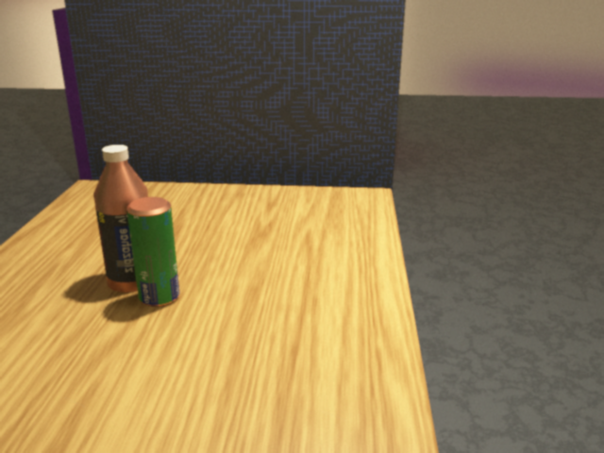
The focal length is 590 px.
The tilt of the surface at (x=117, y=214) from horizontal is 90 deg.
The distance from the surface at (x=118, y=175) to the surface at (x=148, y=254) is 11 centimetres.
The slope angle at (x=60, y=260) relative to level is 0 deg.
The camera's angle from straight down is 65 deg.
